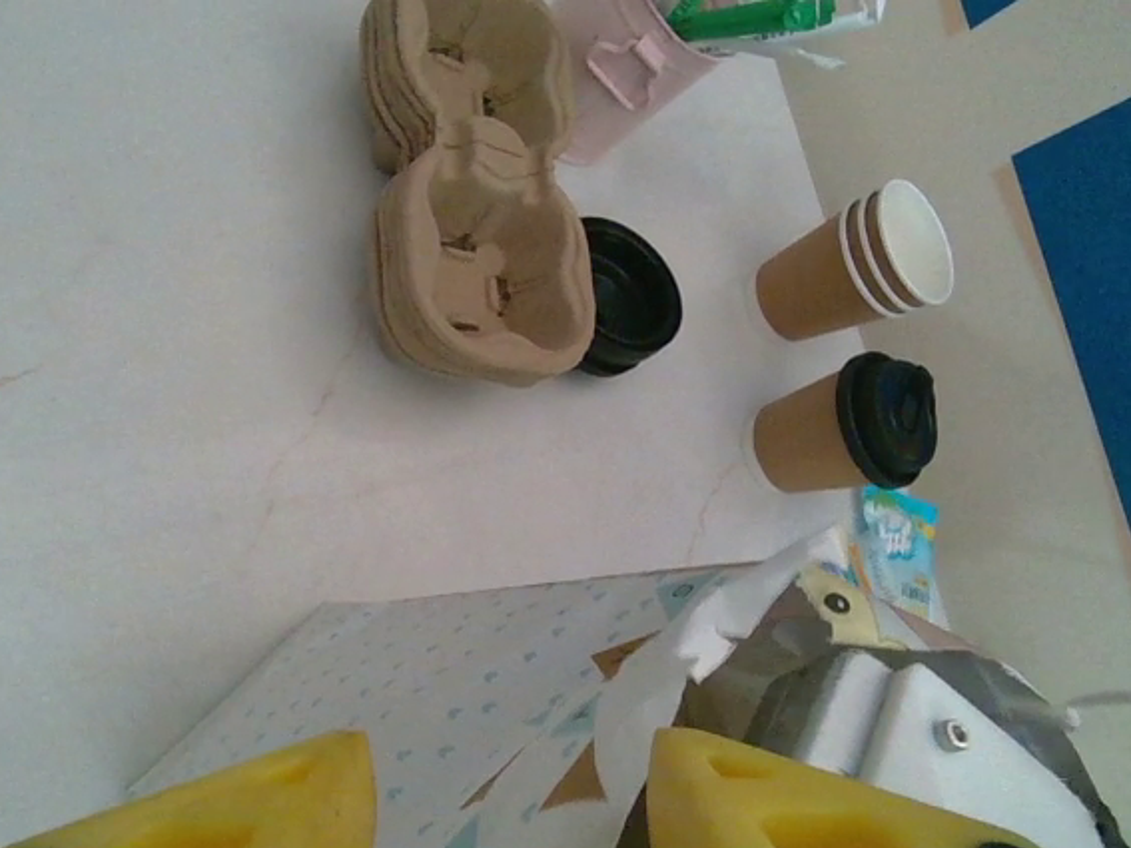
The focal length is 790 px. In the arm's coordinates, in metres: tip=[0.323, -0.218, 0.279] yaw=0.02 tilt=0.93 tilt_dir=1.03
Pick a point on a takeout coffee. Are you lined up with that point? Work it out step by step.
Takeout coffee: pixel (846, 424)
Where the gripper would land if lowered straight down: (113, 738)
Offset right in the image ≈ 0.373 m
Offset up in the image ≈ 0.176 m
Image right, in the arm's axes = (cos(yaw), sin(yaw)) = (cos(0.02), sin(0.02)) = (1.000, 0.020)
Image up, in the arm's axes = (-sin(yaw), cos(yaw)) = (-0.020, 1.000)
Move = offset right × image right + offset up × image up = 0.373 × (1.000, 0.020) + 0.176 × (-0.020, 1.000) = (0.369, 0.183) m
New position = tip + move = (0.323, -0.218) + (0.369, 0.183) = (0.692, -0.035) m
Distance to move = √(0.369² + 0.183²) = 0.412 m
Lined up (within 0.02 m)? 0.412 ≥ 0.02, so no
